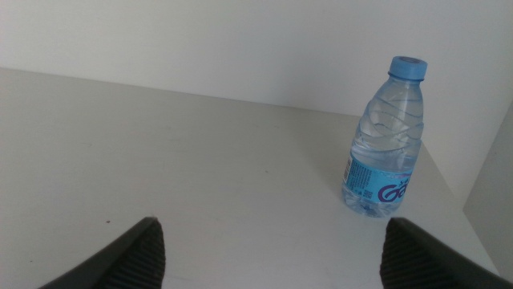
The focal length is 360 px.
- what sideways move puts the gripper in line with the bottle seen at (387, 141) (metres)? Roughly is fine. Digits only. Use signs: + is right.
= 0.12
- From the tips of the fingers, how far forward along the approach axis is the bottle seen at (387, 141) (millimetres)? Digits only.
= 226
